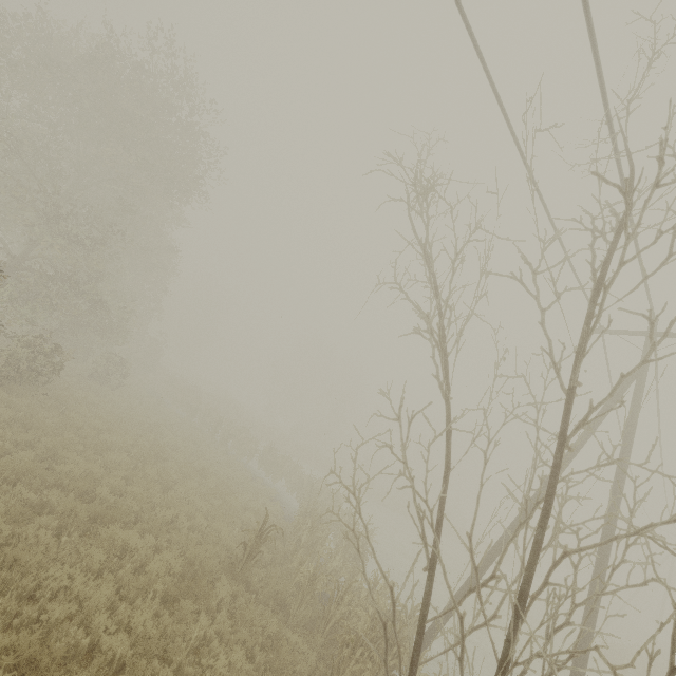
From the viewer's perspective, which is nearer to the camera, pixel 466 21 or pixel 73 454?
pixel 466 21

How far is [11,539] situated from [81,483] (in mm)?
2409

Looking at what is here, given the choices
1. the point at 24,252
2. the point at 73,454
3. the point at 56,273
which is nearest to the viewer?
the point at 73,454

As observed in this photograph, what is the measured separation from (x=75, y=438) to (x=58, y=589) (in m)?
6.68

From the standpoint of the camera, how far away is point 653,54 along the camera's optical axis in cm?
500

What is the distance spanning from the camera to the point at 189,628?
6.43 meters

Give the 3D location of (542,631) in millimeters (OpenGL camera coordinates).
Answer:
(14484, -20772, -23953)

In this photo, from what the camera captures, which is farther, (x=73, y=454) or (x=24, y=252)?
(x=24, y=252)

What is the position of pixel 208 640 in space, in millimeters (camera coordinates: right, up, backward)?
(-2560, -5987, -6688)

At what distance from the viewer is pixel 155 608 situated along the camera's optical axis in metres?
6.61

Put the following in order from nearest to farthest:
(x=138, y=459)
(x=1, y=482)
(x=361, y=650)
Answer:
(x=361, y=650) < (x=1, y=482) < (x=138, y=459)

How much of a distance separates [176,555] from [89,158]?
828 inches

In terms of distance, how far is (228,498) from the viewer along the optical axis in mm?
13227

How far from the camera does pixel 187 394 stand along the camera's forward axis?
28703 millimetres

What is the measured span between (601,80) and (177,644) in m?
11.9

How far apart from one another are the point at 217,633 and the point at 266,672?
1.23 metres

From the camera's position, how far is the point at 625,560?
13.8ft

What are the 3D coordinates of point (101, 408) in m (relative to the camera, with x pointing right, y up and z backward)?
(-10.92, -3.25, -15.64)

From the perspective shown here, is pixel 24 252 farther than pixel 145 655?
Yes

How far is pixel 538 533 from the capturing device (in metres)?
3.96

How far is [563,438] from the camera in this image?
165 inches

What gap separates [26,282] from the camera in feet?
52.6
